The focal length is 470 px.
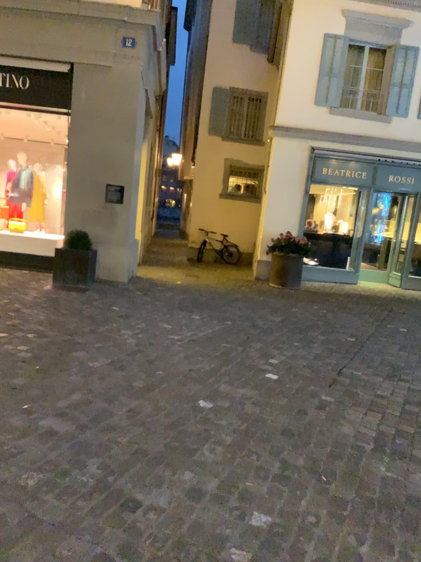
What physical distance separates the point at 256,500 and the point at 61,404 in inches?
54.2

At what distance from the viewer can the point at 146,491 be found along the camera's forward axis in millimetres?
2109

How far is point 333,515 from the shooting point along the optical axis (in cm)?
208

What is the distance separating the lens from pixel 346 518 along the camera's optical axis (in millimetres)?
2070

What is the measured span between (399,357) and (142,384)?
8.74 feet

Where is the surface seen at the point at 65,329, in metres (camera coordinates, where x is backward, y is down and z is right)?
(-4.38, 0.51, -1.35)

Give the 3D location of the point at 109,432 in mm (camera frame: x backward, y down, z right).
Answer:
(-2592, 873, -555)

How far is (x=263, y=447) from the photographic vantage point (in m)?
2.60

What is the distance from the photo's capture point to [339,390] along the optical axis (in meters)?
3.57

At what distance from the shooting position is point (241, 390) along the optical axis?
133 inches

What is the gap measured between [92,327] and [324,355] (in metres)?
2.25

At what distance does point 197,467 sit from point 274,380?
4.78 feet

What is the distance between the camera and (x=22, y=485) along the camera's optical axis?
6.84ft

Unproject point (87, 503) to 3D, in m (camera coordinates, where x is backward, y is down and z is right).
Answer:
(-2.00, 0.97, -0.52)

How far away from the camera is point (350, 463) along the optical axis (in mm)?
2523

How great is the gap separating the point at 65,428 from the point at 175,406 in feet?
2.35

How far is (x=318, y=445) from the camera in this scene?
268 centimetres
